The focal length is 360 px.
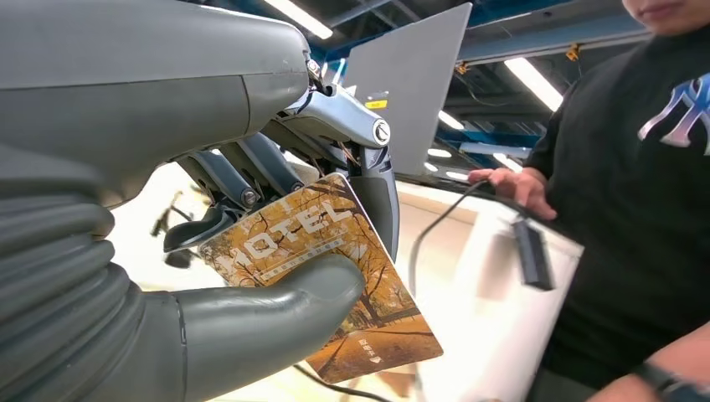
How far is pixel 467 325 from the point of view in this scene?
1.344ft

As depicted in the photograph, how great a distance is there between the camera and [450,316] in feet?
1.326
